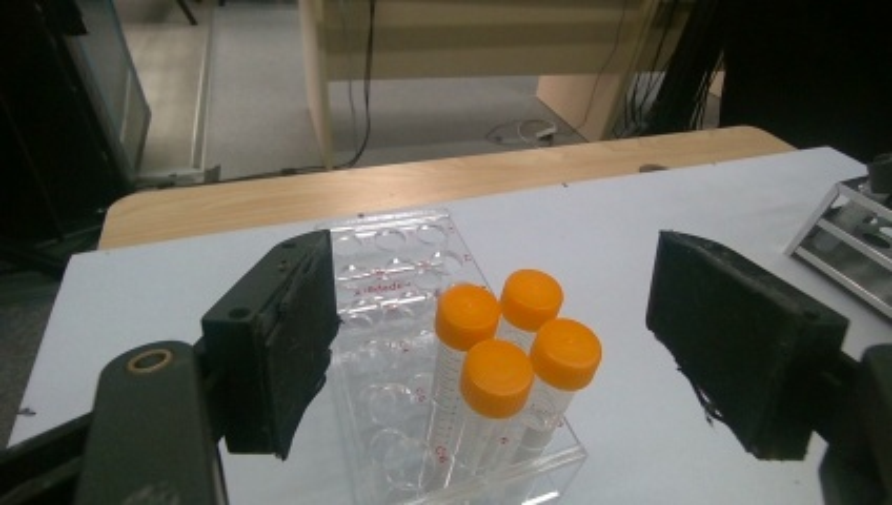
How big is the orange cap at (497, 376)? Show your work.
Physical size ~ 2.2 cm
Endpoints: (497, 341), (497, 417)
Size in pixels = 417 - 341 = 76 px
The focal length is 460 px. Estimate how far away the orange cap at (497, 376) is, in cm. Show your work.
Depth = focal length * physical size / size in pixels = 460 * 2.2 / 76 = 13.3 cm
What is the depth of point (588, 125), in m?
1.944
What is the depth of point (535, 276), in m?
0.163
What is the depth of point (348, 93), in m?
2.090
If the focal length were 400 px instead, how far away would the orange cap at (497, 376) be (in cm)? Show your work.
Depth = focal length * physical size / size in pixels = 400 * 2.2 / 76 = 11.6 cm
